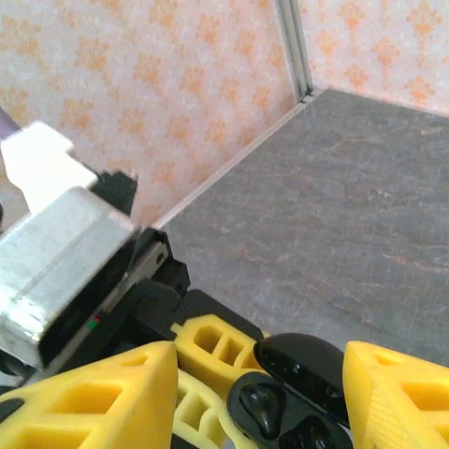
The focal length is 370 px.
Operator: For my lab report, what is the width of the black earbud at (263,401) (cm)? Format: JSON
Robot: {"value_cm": 1.4}
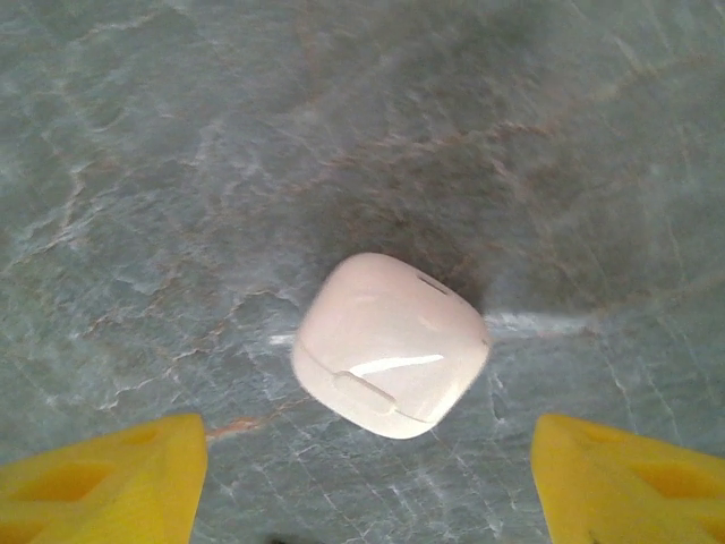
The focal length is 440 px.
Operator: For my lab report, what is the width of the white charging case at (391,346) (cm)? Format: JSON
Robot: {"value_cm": 4.4}
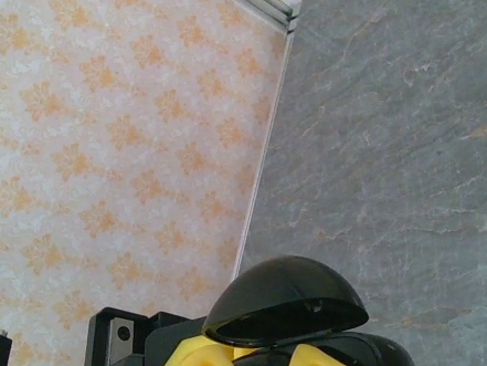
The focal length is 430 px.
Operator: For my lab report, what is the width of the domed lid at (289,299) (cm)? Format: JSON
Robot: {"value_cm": 2.3}
